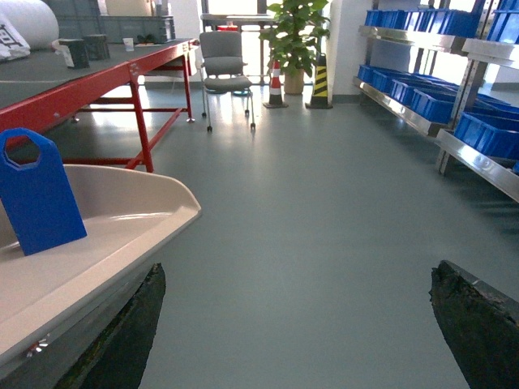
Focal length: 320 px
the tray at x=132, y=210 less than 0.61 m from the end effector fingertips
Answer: Yes
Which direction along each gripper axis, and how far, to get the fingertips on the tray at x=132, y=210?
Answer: 0.138 m to the left, 0.090 m down, 0.181 m forward
